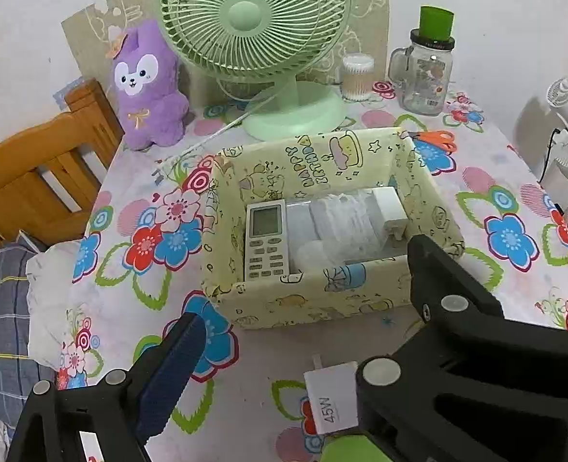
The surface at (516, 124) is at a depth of 61.5 cm.
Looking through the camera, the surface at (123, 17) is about 36.4 cm away.
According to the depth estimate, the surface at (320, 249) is 28.9 cm from the camera.
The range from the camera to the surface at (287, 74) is 33.8 cm.
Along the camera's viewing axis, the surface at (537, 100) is 54.1 cm out.
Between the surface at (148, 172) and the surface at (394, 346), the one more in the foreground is the surface at (394, 346).
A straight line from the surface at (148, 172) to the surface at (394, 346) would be 43.4 cm long.
